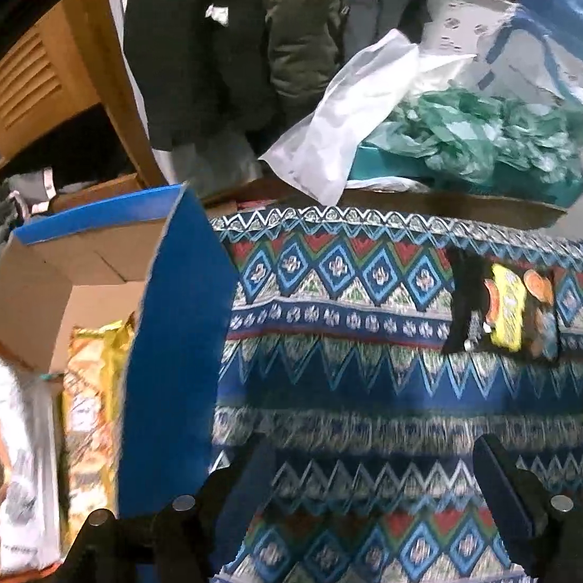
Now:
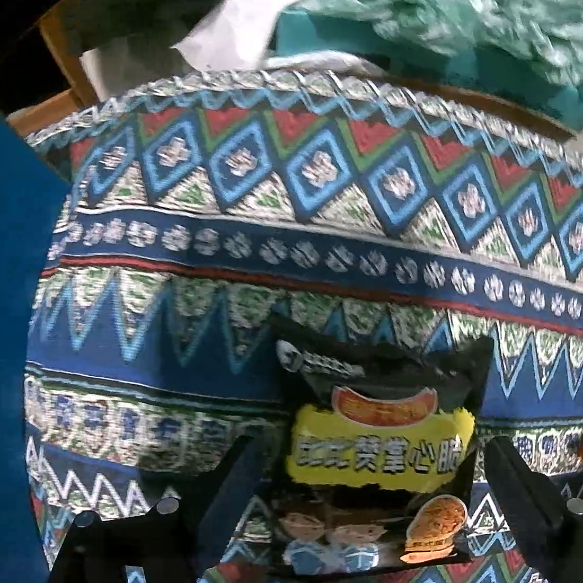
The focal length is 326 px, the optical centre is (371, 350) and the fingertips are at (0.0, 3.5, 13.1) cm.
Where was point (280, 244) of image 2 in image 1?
[358, 318]
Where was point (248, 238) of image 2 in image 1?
[339, 315]
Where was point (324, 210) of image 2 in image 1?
[386, 299]
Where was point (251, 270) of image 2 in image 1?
[341, 333]
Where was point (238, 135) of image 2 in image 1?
[330, 252]
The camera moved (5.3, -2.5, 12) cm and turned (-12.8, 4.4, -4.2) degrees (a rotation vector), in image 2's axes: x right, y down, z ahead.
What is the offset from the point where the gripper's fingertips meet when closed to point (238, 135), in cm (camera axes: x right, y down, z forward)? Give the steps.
In image 1: (330, 252)
Lens distortion: too large to triangulate
Depth ≈ 11.6 cm
Right of the camera ≈ -6.1 cm
Down from the camera ≈ -9.9 cm
Offset = (right, down, depth) - fingertips = (-6.1, -9.9, 11.6) - (0.0, 3.5, 13.1) = (-6.1, -13.4, -1.5) cm
Is that point where the fingertips would close? no
